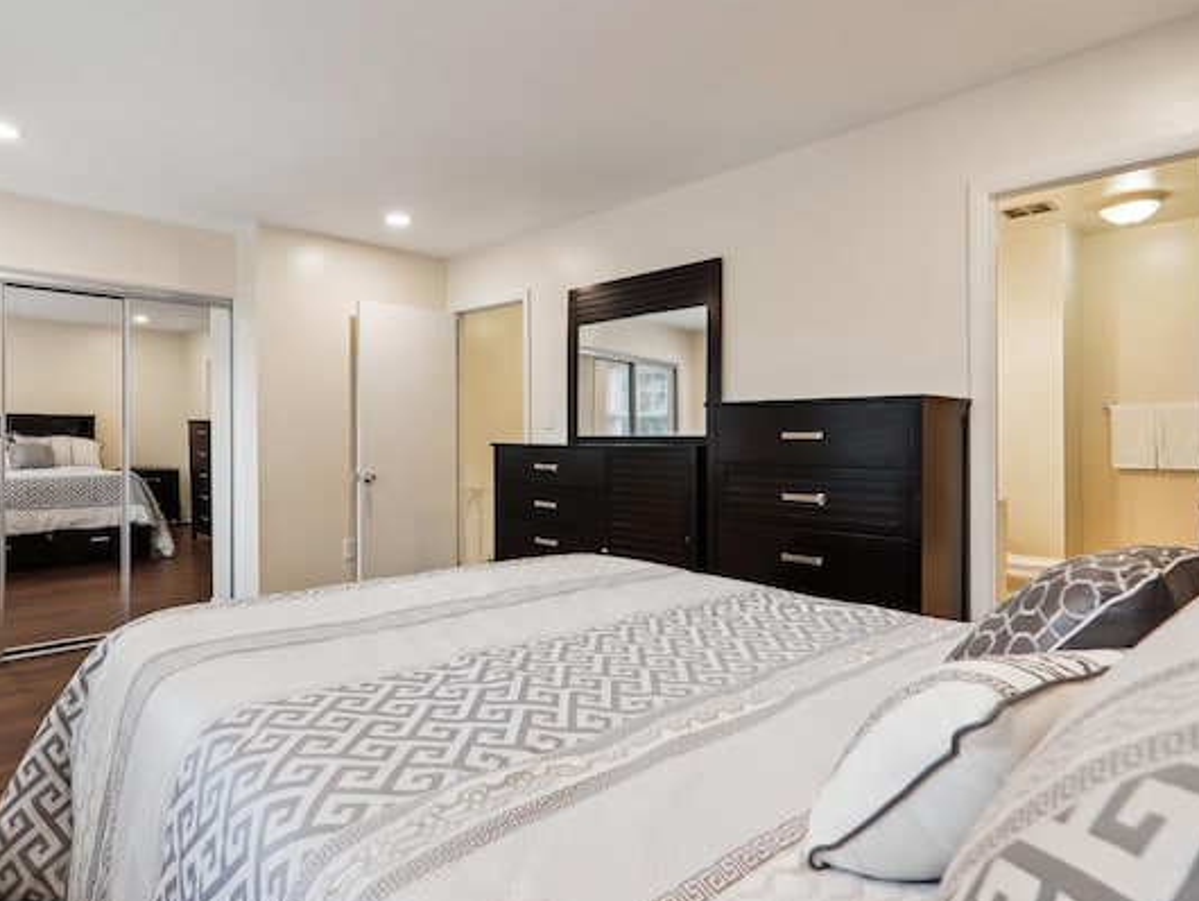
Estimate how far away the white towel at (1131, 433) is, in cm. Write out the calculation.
Edge pixels: (1131, 404), (1131, 470)
Actual size ~ 39.2 cm
Size in pixels = 470 - 404 = 66 px
Focal length ~ 710 px
Depth = focal length * actual size / size in pixels = 710 * 39.2 / 66 = 421.7 cm
